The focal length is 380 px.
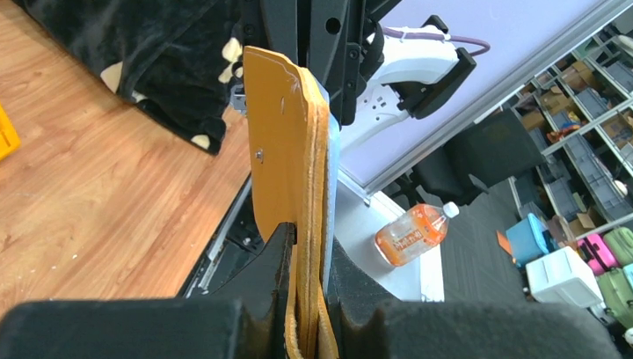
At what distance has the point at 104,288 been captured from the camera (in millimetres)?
476

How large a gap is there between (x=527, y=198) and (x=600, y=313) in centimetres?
174.8

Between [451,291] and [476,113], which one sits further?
[451,291]

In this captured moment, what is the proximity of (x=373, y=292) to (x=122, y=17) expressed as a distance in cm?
64.9

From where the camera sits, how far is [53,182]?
50.8 cm

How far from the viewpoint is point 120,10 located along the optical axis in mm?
579

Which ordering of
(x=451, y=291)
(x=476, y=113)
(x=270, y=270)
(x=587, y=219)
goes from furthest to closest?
1. (x=587, y=219)
2. (x=451, y=291)
3. (x=476, y=113)
4. (x=270, y=270)

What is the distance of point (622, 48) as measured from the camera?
4752mm

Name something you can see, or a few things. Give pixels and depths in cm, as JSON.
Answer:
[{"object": "orange bottle", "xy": [411, 232], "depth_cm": 83.7}]

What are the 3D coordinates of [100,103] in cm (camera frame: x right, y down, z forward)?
(-36.3, -12.8, 63.0)

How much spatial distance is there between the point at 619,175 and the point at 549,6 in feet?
14.045

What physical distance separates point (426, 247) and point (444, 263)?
2102mm

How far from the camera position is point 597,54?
16.632 feet

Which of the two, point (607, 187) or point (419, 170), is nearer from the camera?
point (419, 170)

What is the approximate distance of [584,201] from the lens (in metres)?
4.145

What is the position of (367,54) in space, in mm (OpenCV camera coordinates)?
(49, -120, 367)

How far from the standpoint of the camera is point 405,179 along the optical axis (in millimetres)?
2718

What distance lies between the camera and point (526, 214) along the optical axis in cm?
439.8
